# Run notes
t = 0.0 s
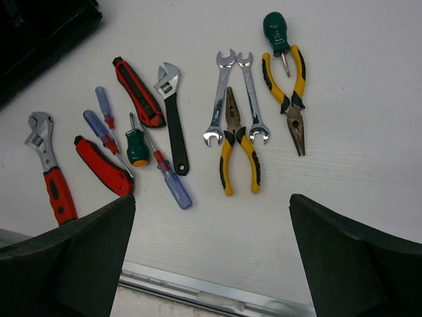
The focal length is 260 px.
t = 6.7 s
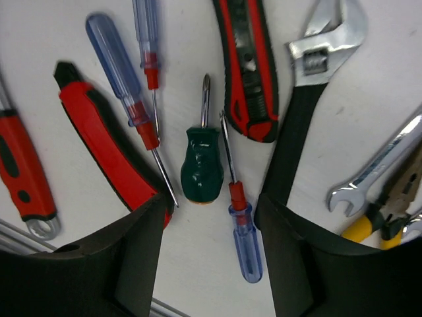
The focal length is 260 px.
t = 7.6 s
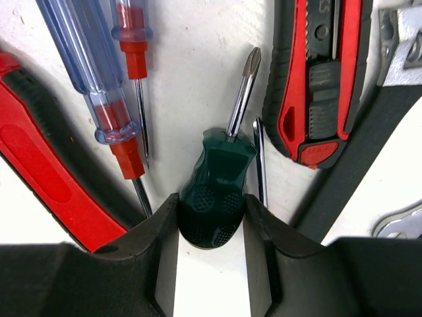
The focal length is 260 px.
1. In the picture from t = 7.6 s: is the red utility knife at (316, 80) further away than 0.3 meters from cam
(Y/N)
N.
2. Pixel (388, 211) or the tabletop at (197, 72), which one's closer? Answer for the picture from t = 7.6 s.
tabletop at (197, 72)
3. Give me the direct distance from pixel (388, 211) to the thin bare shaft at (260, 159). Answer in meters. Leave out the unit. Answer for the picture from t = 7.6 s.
0.10
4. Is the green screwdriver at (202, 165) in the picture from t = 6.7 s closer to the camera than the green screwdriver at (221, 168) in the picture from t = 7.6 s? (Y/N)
N.
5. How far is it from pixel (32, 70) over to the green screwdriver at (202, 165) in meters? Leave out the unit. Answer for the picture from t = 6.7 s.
0.16
